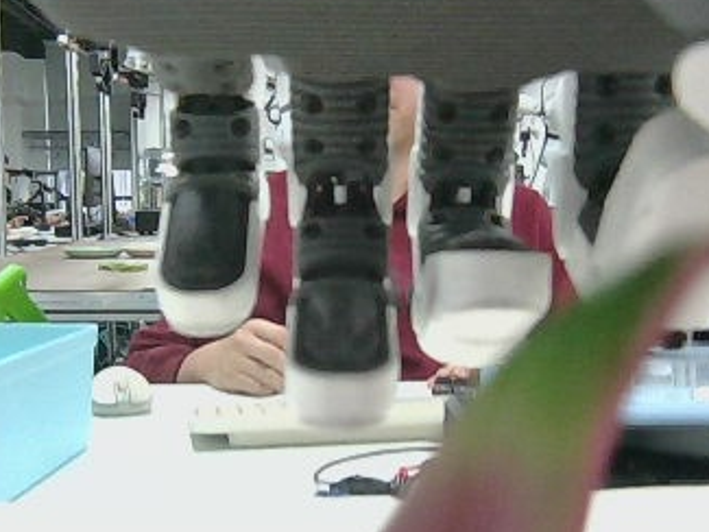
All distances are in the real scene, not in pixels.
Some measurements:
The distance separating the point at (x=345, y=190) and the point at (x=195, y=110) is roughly 0.039 m.
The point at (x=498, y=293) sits 0.190 m from the camera.
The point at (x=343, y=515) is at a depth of 0.409 m.
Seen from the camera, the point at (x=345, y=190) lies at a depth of 0.192 m.
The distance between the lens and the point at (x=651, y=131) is 0.142 m.
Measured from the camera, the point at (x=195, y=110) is 0.164 m away.
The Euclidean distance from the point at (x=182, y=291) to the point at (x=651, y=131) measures 0.085 m.
